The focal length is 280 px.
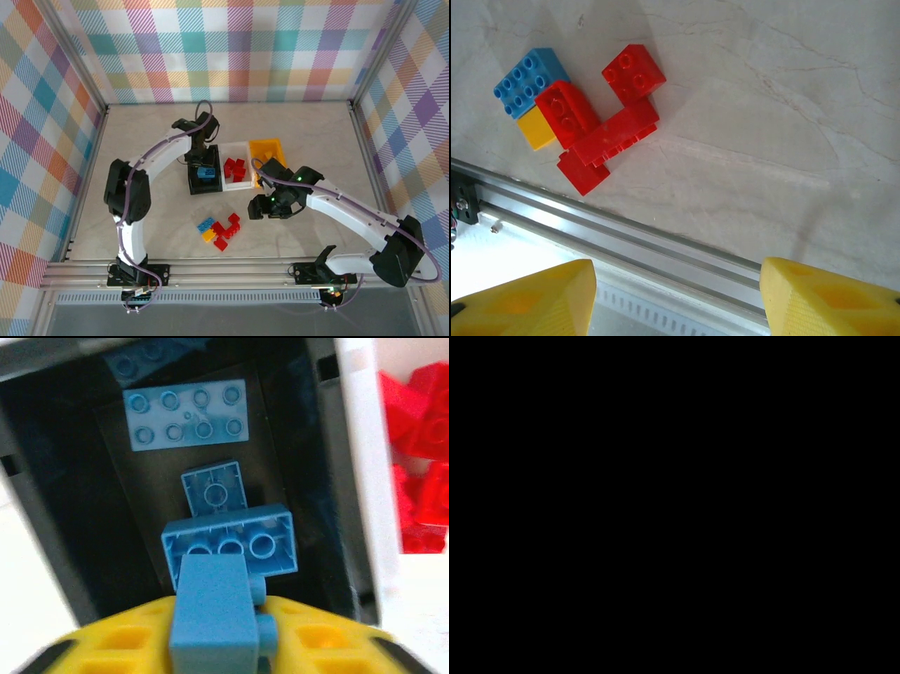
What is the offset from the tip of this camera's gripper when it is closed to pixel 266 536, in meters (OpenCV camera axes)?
(0.022, -0.020, 0.044)

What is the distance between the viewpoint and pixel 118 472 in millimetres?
171

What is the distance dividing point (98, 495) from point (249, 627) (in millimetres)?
110

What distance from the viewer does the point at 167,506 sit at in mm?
176

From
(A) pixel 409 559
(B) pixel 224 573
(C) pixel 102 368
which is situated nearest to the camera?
(B) pixel 224 573

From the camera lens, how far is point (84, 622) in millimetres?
111

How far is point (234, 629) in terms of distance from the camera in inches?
2.56

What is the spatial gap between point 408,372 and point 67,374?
17.8cm

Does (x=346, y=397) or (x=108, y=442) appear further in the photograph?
(x=108, y=442)

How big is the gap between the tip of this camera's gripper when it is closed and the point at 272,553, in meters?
0.057

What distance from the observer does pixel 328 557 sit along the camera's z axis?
125mm

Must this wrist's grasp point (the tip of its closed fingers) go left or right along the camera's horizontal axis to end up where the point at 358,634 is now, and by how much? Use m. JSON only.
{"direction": "right", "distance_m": 0.032}

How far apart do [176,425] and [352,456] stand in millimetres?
87

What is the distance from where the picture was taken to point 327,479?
0.103 meters

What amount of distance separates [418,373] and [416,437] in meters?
0.036

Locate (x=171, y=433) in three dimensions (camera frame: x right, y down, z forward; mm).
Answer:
(-26, -39, 145)

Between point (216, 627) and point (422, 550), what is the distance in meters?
0.163

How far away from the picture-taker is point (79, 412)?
0.472ft

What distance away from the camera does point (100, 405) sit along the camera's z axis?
0.505ft

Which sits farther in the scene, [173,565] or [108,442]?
[108,442]

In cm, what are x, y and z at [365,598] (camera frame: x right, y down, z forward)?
(5.9, 3.8, 11.2)

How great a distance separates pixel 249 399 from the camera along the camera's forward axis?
0.160 meters

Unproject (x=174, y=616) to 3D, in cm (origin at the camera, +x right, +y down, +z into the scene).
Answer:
(-1.2, 2.8, 7.0)

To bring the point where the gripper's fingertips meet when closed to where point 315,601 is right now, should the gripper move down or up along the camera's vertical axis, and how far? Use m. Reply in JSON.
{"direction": "down", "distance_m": 0.021}

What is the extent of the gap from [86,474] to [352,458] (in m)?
0.120

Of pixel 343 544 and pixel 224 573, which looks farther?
pixel 343 544

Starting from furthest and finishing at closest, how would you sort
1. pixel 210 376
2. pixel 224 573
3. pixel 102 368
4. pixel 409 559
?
pixel 409 559
pixel 210 376
pixel 102 368
pixel 224 573
